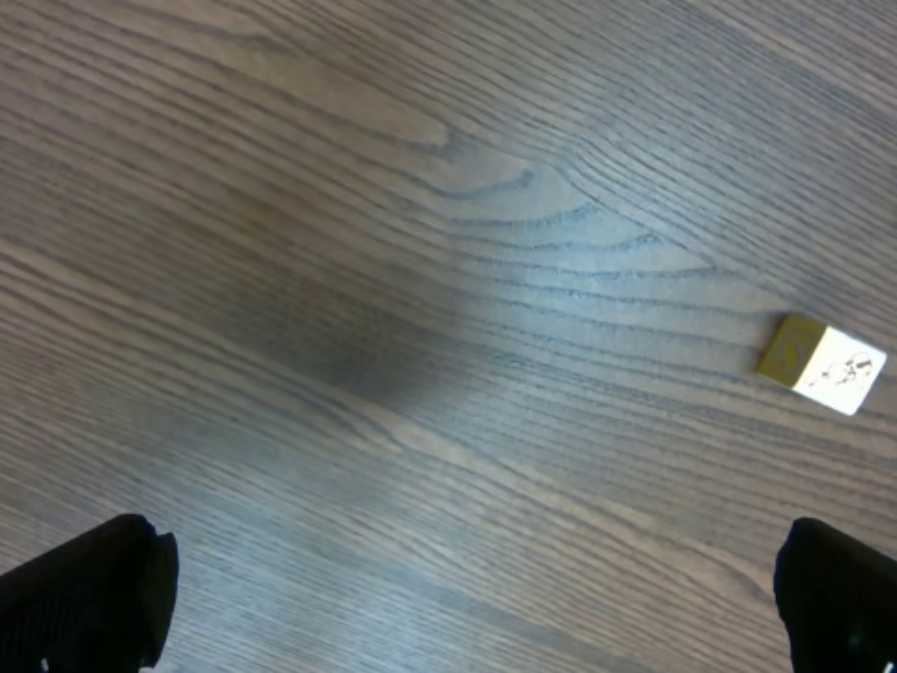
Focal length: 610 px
Relative to the jaws, the side-to-side position of the animal cube @ column 819, row 361 is 15 centimeters to the right.
